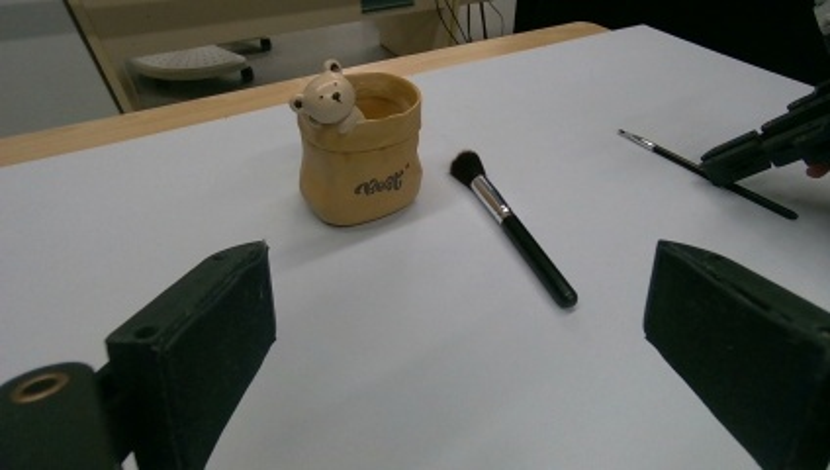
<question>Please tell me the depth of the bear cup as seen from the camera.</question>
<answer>25.0 cm</answer>
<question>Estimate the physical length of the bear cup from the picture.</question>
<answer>10.2 cm</answer>
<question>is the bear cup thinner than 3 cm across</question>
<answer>no</answer>
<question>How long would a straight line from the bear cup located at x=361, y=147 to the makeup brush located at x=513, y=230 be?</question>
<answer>11.2 cm</answer>
